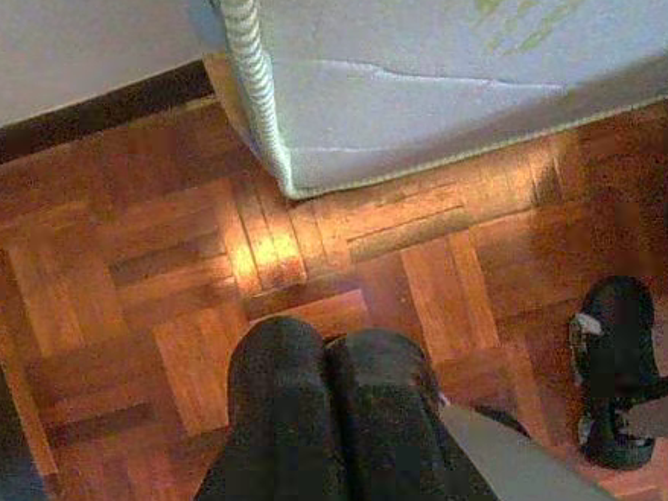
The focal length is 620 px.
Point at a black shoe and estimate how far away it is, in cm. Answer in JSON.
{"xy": [610, 332], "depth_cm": 63.2}
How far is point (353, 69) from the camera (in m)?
0.271
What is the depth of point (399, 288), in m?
0.656
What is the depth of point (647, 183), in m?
0.629
